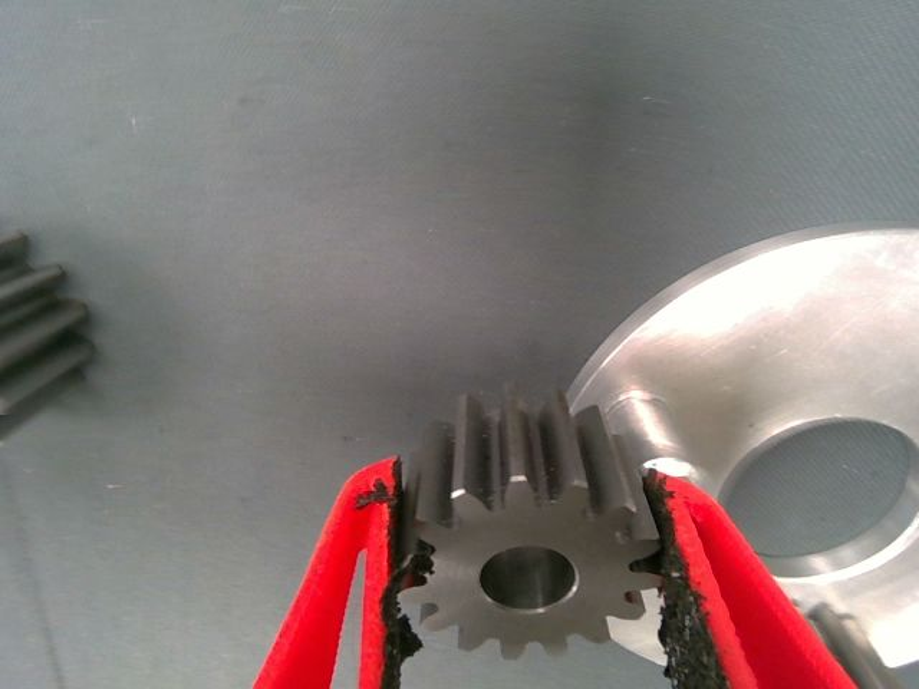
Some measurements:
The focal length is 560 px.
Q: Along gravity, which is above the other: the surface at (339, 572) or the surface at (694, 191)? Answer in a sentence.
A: It's the surface at (339, 572).
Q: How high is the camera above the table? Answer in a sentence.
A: It's 0.123m up.
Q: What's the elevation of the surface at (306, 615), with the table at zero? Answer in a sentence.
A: It's 0.079m up.
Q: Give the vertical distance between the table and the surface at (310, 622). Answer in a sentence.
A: Its height is 0.079m.
